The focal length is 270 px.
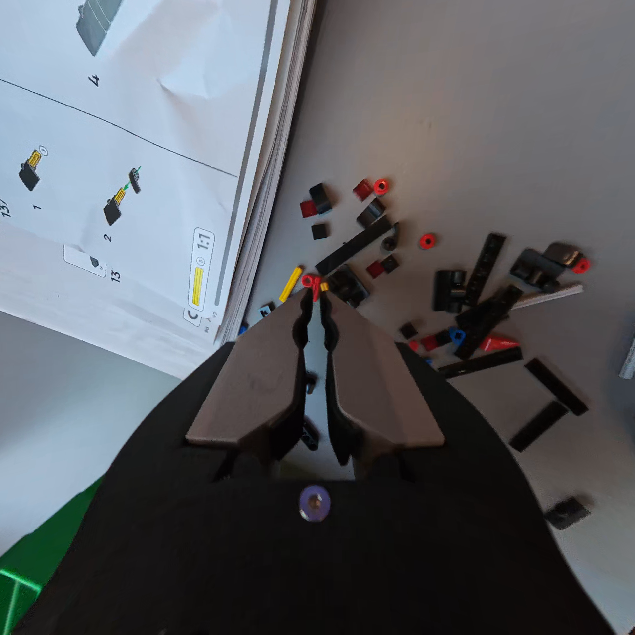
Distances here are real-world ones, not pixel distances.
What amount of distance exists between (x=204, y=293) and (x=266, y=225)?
0.167 ft

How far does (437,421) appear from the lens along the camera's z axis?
0.069 metres

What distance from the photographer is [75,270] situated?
17.0 cm

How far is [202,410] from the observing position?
0.234 ft

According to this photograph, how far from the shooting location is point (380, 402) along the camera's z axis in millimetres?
74

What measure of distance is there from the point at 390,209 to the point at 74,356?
24.1cm

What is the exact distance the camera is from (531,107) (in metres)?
0.127

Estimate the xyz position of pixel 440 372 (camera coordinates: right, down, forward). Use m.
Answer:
(0.077, 0.034, 0.167)

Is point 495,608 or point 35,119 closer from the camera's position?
point 495,608

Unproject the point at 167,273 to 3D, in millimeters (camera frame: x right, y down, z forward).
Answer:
(-84, -25, 150)

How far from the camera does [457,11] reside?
0.120 m

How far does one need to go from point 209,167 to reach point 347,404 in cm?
11.7

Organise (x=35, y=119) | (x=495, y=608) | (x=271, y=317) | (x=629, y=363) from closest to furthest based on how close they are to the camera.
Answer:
1. (x=495, y=608)
2. (x=271, y=317)
3. (x=35, y=119)
4. (x=629, y=363)

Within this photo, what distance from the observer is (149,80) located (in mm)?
108

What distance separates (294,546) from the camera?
0.045m

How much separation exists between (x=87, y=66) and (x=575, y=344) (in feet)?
0.919

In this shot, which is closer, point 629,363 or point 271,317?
point 271,317

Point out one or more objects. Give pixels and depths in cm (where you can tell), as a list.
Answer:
- open instruction booklet [137, 172]: 12.8 cm
- yellow axle [290, 283]: 16.1 cm
- small red pin [311, 282]
